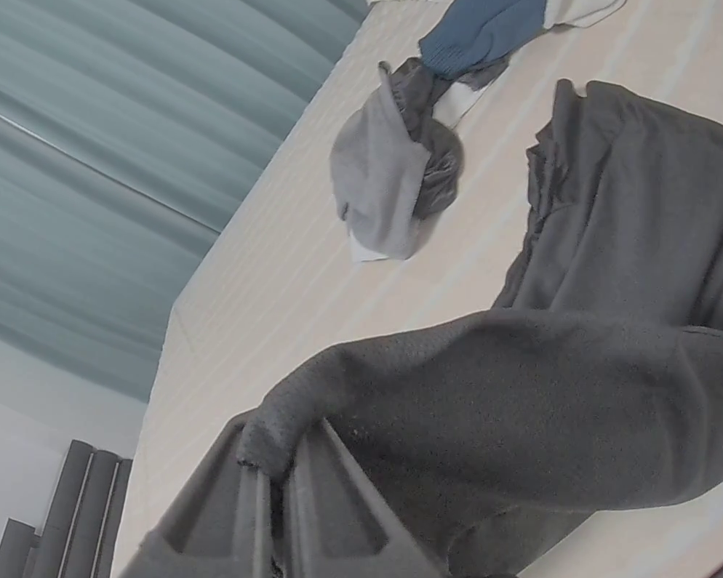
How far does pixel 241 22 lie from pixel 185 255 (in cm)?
116.6

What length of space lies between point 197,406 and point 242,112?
1.196 m

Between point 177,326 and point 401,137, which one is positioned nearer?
point 401,137

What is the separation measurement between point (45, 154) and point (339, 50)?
1.446 metres

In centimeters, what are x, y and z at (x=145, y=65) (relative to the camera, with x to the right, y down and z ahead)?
(-84.8, -90.1, 117.4)

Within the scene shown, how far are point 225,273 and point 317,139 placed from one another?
511 mm

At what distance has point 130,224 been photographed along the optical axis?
159.6 cm

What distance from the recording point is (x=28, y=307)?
1759 millimetres

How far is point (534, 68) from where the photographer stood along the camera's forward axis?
0.414m

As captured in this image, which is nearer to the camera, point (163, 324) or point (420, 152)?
point (420, 152)

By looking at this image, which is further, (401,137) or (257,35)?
(257,35)

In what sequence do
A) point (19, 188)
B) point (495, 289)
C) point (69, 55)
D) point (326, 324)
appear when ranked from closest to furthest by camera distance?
point (495, 289) < point (326, 324) < point (69, 55) < point (19, 188)

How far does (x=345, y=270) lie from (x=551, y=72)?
396 millimetres

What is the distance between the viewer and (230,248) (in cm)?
122.9

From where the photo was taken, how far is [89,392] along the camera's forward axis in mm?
2229

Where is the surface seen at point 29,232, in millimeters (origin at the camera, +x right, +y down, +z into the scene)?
(-1722, -235, 1463)

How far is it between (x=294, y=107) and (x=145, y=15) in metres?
0.746

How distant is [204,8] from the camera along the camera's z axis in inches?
43.77

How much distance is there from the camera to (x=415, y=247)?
48.4cm

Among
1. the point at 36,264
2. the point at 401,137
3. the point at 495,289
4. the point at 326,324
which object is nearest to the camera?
the point at 495,289

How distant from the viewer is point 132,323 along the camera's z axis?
1.998 meters

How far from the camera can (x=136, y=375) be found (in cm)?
231.7

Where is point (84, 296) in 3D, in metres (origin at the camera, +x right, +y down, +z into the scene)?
(-1.568, 0.099, 1.796)
